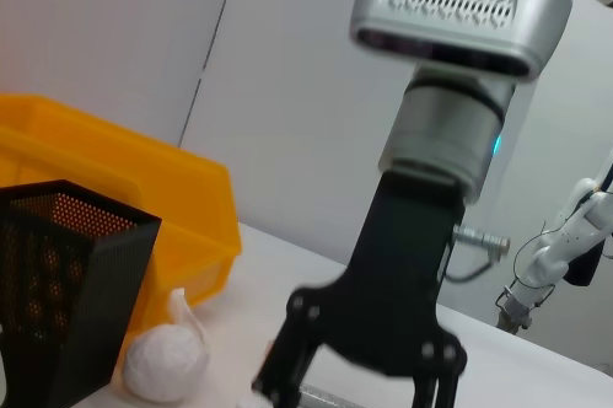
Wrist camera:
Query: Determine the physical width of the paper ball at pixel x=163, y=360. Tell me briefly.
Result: I'd estimate 1.8 in.
